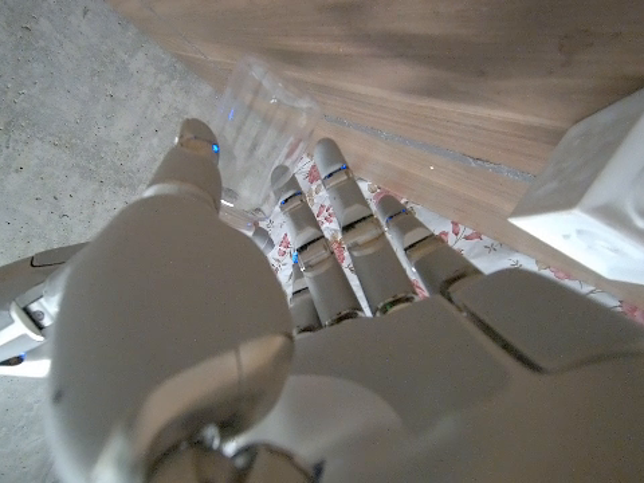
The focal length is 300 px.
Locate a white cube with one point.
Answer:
(632, 181)

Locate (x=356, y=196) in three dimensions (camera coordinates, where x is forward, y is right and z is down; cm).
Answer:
(13.8, 1.4, -1.8)

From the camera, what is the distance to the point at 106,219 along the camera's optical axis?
0.658 meters

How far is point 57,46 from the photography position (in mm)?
490

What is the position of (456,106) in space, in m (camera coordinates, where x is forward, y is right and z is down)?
(0.211, 0.086, -0.081)

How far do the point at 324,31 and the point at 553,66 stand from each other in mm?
137

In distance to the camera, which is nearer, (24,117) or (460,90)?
(460,90)

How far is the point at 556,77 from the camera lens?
149 mm

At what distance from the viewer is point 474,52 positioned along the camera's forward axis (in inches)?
6.28

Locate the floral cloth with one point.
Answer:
(451,242)

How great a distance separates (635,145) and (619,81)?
31mm

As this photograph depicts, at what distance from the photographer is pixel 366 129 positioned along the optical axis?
0.351 m

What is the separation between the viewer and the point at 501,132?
212mm

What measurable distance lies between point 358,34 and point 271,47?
0.130 meters

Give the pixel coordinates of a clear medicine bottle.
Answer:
[256, 122]

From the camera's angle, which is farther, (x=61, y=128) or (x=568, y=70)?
(x=61, y=128)

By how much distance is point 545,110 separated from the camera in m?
0.171

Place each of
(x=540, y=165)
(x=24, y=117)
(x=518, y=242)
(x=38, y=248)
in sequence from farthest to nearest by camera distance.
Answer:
(x=38, y=248) → (x=24, y=117) → (x=518, y=242) → (x=540, y=165)

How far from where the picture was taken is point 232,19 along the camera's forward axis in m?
0.276

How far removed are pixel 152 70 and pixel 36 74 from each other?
202 mm

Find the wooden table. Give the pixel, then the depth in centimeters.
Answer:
[464,67], 17.3 centimeters
